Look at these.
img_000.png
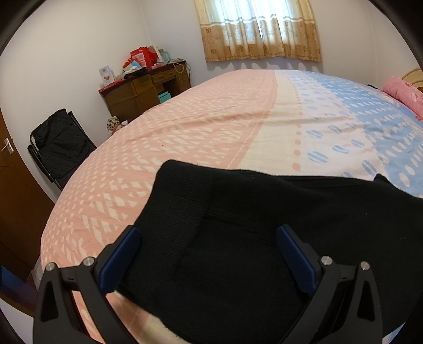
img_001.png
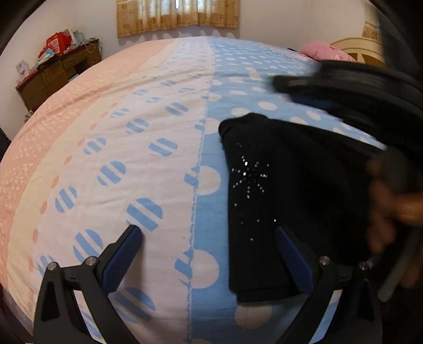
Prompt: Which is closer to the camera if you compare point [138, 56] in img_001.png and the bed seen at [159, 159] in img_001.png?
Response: The bed seen at [159, 159] in img_001.png

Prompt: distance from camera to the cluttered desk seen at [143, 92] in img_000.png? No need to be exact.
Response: 139 centimeters

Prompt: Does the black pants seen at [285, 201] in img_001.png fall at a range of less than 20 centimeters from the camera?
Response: Yes

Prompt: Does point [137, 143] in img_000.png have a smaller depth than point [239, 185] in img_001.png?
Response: No

